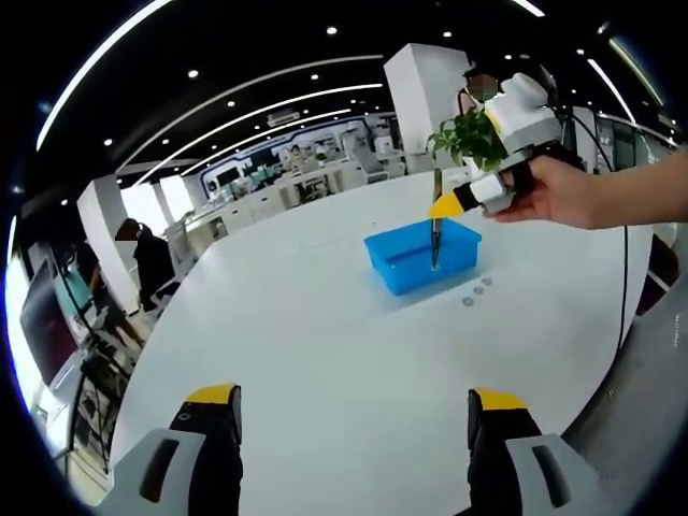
Find the distance between the washers near x=478, y=289 and the camera. Measure in metres. Tell me briefly.
Looks like 0.298 m.

Which is closer: the spot at x=511, y=154, the spot at x=428, y=317? Answer in a sentence.
That would be the spot at x=511, y=154.

distance from camera to the potted plant near x=469, y=134 (metres)? Tell me briefly.
0.538 m, roughly.

Can you tell if the spot at x=458, y=247 is closer to the camera than the spot at x=454, y=347?
no

